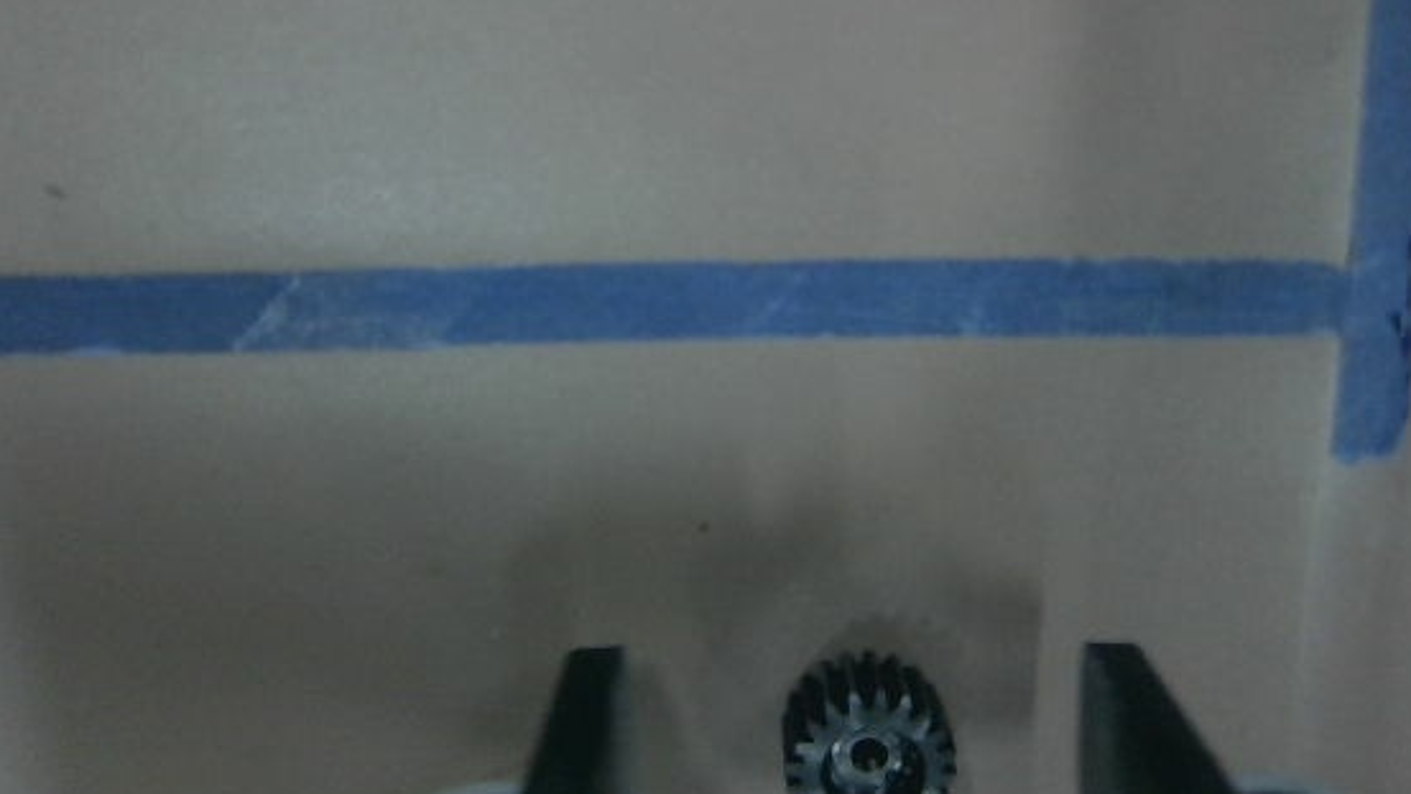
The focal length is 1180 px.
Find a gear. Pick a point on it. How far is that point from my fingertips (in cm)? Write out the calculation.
Where the fingertips would meet: at (851, 705), depth ~ 16.0 cm
Gear: at (868, 746), depth ~ 15.3 cm
Ahead = object depth - fingertip depth = 15.3 - 16.0 = -0.7 cm
Right of the fingertips ~ 0.2 cm
Down from the fingertips ~ 0.3 cm
Distance = sqrt(ahead**2 + right**2 + down**2) = sqrt((-0.7)**2 + 0.2**2 + 0.3**2) = 0.8 cm
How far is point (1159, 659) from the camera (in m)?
0.157
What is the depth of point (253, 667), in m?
0.154
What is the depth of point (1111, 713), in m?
0.138
